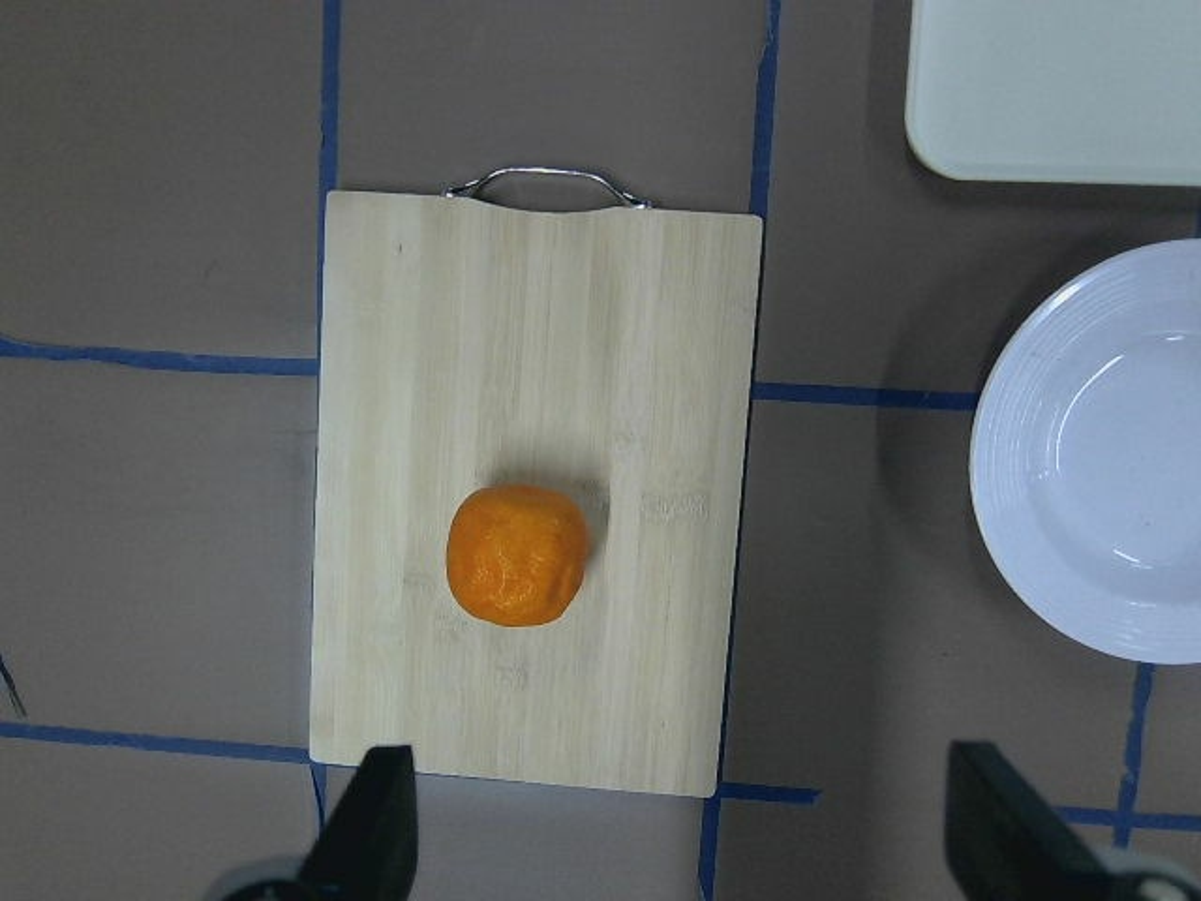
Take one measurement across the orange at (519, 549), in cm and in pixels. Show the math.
Actual span: about 7.5 cm
Edges: (448, 532), (588, 567)
Span in the image = sqrt((588 - 448)^2 + (567 - 532)^2) = 144 px
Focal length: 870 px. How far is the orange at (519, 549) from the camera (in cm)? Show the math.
Distance from the camera = focal length * actual span / span in the image = 870 * 7.5 / 144 = 45.3 cm
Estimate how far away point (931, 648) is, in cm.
50.0
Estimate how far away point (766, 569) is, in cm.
49.9
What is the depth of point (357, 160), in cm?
48.2
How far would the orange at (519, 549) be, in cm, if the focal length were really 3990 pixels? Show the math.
Distance from the camera = focal length * actual span / span in the image = 3990 * 7.5 / 144 = 207.8 cm
